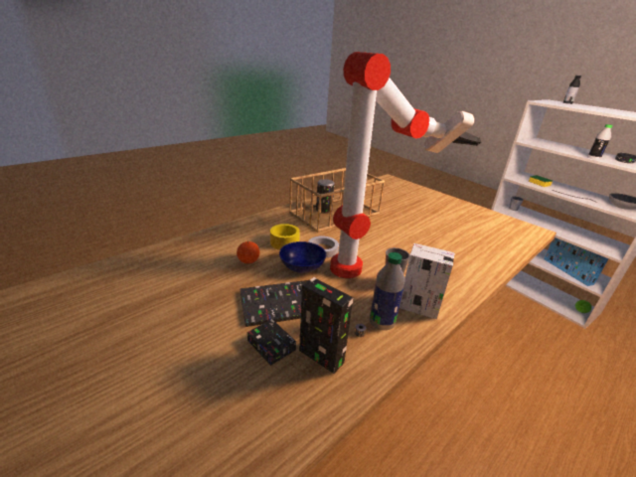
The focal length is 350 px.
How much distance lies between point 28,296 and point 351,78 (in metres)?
0.939

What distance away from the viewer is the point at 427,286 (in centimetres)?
83.8

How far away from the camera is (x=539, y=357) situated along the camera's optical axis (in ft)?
6.015

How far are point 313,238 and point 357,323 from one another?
38.1 cm

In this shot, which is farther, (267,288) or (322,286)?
(267,288)

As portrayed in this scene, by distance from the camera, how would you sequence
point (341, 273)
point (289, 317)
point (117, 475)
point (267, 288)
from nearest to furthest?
point (117, 475) < point (289, 317) < point (267, 288) < point (341, 273)

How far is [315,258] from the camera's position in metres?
1.059

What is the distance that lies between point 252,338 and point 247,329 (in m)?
0.063

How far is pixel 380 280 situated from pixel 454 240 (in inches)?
23.21

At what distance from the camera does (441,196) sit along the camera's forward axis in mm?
1618

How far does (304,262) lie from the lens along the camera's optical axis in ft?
3.449

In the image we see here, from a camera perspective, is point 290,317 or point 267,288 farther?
point 267,288

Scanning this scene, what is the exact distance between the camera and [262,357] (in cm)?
73.2

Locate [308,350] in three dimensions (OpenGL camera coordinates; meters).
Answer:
(-0.020, -0.236, -0.731)

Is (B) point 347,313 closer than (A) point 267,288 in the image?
Yes

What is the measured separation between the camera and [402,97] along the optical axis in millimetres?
865

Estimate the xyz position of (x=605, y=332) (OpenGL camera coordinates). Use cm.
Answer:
(169.2, -55.2, -203.4)

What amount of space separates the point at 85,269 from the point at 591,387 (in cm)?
220.1

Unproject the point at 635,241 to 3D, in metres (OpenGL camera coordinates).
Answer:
(1.618, -0.018, -1.762)

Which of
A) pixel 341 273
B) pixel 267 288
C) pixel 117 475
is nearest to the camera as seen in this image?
pixel 117 475

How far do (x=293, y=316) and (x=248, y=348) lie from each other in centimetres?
13.2

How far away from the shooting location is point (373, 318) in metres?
0.827

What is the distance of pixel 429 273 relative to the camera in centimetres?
82.1
